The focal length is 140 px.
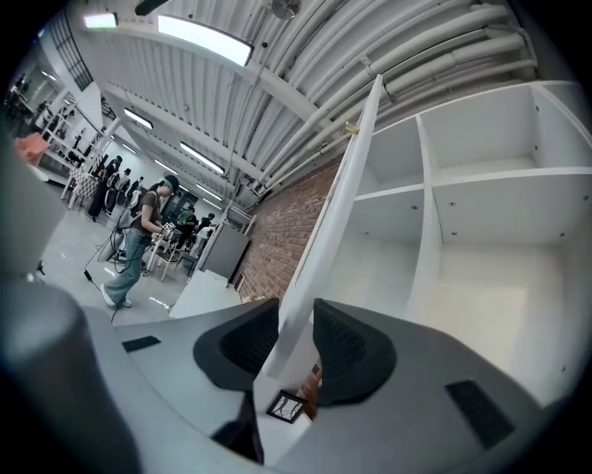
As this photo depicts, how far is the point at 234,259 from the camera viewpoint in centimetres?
221.3

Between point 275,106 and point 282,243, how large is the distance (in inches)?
65.51

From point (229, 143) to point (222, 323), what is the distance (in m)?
3.210

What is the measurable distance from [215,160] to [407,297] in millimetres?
3985

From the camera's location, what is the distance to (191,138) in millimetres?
2321

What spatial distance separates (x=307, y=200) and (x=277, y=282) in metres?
0.815

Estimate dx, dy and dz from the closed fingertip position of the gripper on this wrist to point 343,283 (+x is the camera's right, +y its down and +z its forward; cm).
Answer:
(17.8, 12.5, 36.5)

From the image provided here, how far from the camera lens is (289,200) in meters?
1.806

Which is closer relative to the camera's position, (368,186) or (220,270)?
(368,186)

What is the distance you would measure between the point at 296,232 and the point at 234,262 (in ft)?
4.994

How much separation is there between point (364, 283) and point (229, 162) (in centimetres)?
320.4

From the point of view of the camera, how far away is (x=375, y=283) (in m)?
0.407

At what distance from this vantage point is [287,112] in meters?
1.389

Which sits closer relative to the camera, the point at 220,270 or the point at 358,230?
the point at 358,230

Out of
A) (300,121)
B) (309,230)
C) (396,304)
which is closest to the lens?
(396,304)

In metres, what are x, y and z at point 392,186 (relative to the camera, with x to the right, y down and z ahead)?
(0.418, -0.206, 0.518)

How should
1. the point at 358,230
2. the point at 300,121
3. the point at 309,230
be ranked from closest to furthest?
the point at 358,230, the point at 309,230, the point at 300,121

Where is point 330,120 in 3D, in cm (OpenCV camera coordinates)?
(36.5, -119.4, 121.5)

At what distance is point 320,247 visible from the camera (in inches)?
4.18

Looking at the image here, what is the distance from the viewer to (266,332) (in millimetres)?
84

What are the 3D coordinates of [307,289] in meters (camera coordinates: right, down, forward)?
(0.009, 0.041, 0.100)

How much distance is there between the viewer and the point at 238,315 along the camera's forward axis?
0.242 ft

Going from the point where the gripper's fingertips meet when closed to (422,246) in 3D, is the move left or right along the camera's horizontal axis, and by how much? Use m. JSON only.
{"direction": "right", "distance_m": 0.180}

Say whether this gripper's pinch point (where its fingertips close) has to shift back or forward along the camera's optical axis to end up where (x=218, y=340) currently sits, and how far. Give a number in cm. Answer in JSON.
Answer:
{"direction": "back", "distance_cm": 5.6}

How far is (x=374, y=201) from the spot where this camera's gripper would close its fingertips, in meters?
0.324

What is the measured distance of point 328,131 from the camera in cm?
105.7

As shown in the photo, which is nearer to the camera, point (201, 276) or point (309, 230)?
point (309, 230)
